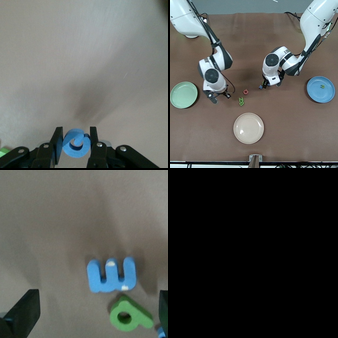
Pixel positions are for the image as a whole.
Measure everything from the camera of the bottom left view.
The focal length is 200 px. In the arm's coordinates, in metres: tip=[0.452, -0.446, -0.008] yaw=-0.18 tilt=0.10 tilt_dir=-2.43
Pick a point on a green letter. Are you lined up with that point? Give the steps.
Green letter: at (130, 313)
Where the gripper would land: (99, 301)
Error right in the picture ≈ 0.025 m
Error up in the picture ≈ -0.006 m
Picture right, in the arm's axes = (cos(yaw), sin(yaw)) = (cos(-0.18), sin(-0.18)) = (0.984, -0.179)
Picture up, in the arm's axes = (-sin(yaw), cos(yaw)) = (0.179, 0.984)
Move = error right × picture right + error up × picture up = 0.025 × (0.984, -0.179) + (-0.006) × (0.179, 0.984) = (0.024, -0.010) m
Goal = tip + move = (0.452, -0.446) + (0.024, -0.010) = (0.476, -0.456) m
Distance to move = √(0.024² + (-0.010)²) = 0.026 m
Lined up (within 0.02 m)? 0.026 ≥ 0.02, so no
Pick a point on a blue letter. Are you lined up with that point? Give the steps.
Blue letter: at (111, 275)
Where the gripper would land: (99, 301)
Error right in the picture ≈ 0.010 m
Error up in the picture ≈ 0.026 m
Picture right, in the arm's axes = (cos(yaw), sin(yaw)) = (cos(-0.18), sin(-0.18)) = (0.984, -0.179)
Picture up, in the arm's axes = (-sin(yaw), cos(yaw)) = (0.179, 0.984)
Move = error right × picture right + error up × picture up = 0.010 × (0.984, -0.179) + 0.026 × (0.179, 0.984) = (0.014, 0.024) m
Goal = tip + move = (0.452, -0.446) + (0.014, 0.024) = (0.466, -0.422) m
Distance to move = √(0.014² + 0.024²) = 0.028 m
Lined up (within 0.02 m)? 0.028 ≥ 0.02, so no
